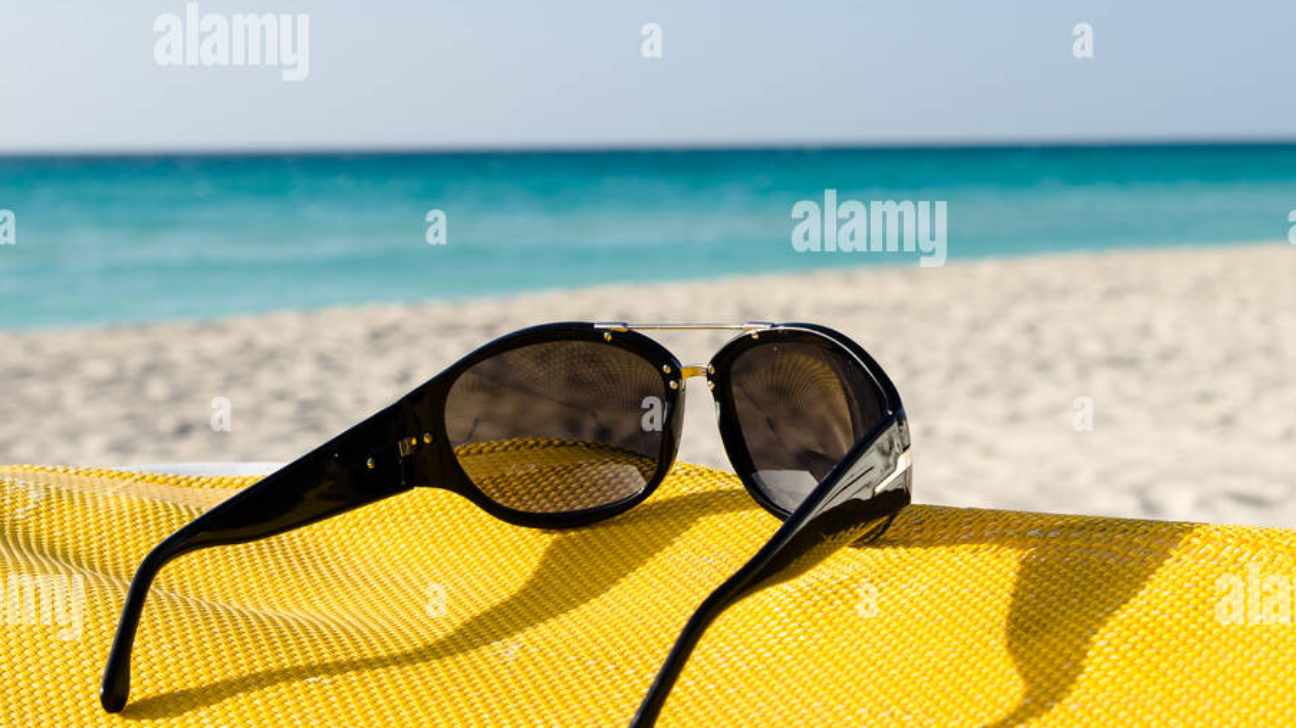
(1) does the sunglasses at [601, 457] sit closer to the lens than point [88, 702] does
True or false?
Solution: False
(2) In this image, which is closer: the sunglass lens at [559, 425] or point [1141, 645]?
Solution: Point [1141, 645]
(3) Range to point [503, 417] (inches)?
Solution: 18 inches
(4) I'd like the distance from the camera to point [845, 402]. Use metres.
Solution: 0.46 metres
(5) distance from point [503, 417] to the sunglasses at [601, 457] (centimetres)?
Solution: 3 centimetres
